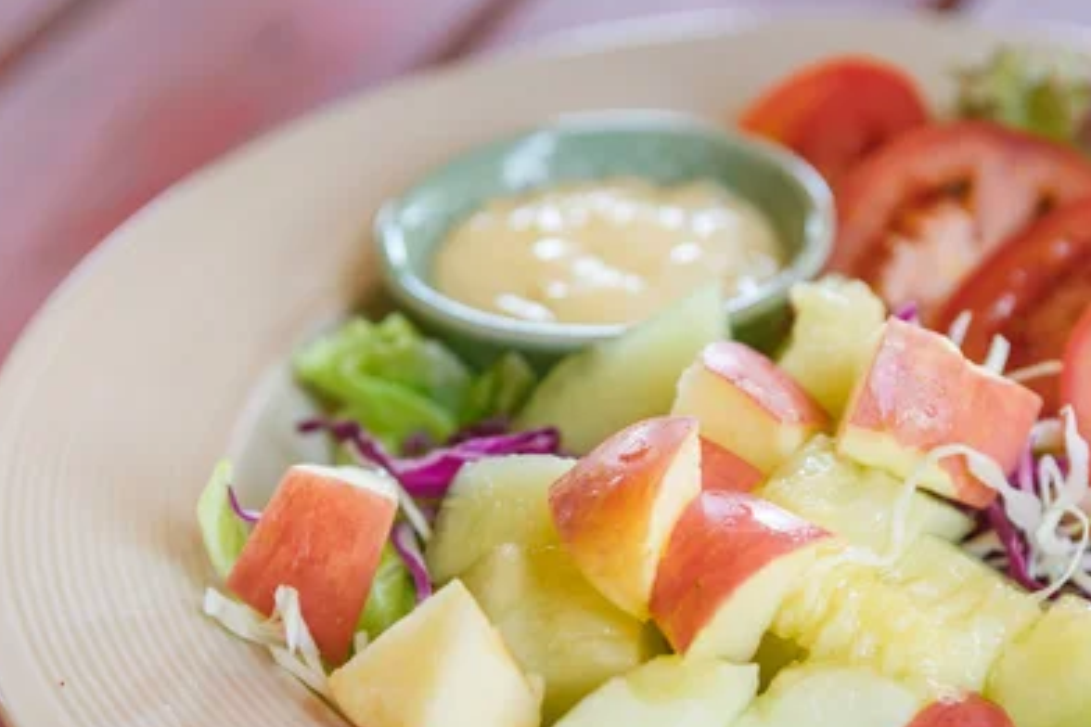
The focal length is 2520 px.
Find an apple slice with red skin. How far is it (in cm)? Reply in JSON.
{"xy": [627, 505], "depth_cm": 40.6}
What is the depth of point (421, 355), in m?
0.525
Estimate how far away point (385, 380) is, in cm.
52.2
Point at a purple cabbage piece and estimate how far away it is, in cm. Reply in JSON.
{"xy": [438, 460], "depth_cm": 47.4}
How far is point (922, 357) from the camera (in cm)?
43.5
